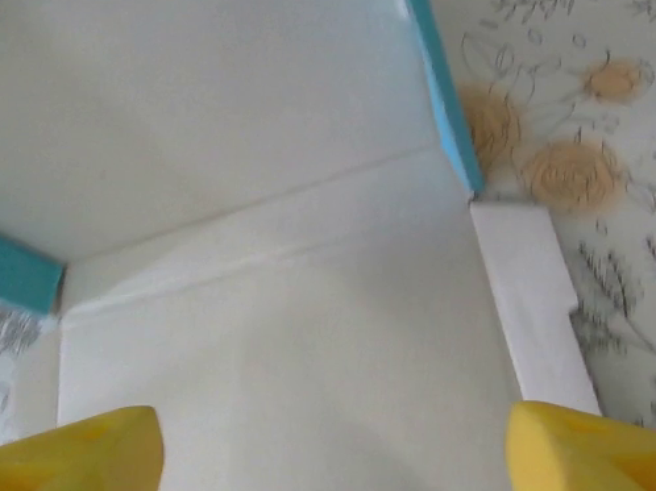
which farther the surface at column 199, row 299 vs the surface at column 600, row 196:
the surface at column 199, row 299
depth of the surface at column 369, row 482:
16.9 cm
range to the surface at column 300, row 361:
19.0 cm
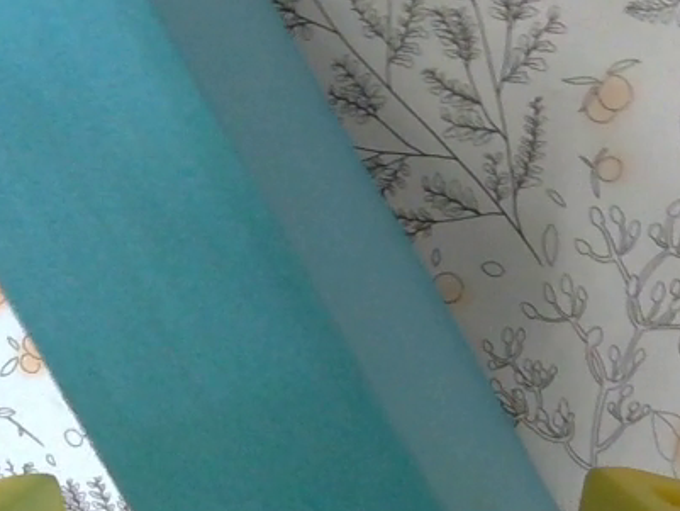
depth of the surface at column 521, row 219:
18.8 cm
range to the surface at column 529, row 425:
19.7 cm
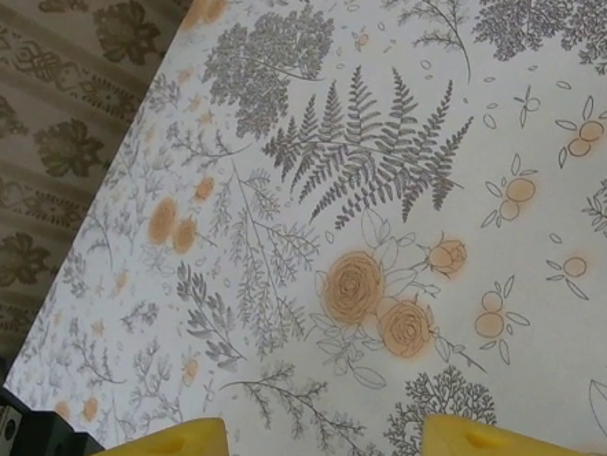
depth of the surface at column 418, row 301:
25.5 cm
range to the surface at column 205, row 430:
8.3 cm
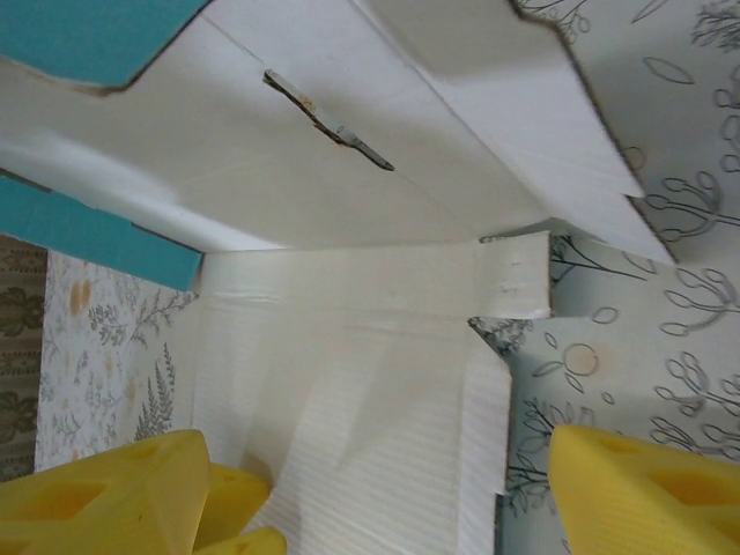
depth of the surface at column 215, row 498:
20.1 cm
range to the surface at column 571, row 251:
12.7 cm
